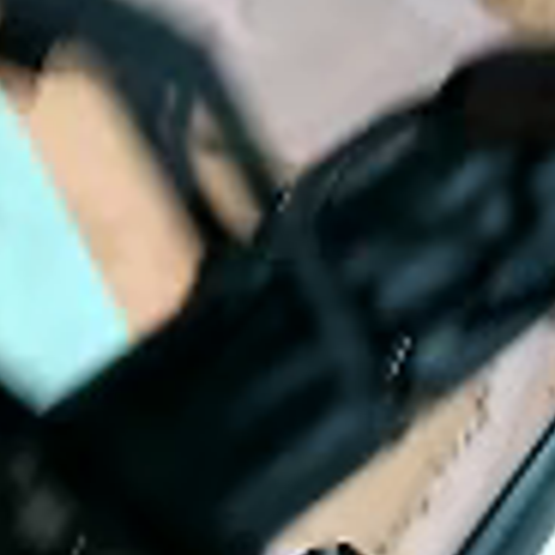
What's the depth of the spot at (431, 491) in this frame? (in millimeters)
roughly 719 mm

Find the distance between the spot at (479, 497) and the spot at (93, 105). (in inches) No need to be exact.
roughly 12 in

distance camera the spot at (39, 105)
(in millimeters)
roughly 586 mm

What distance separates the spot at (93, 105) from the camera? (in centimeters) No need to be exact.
roughly 61 cm

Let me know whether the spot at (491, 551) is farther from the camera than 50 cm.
yep

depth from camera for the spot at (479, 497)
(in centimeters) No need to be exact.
roughly 74 cm

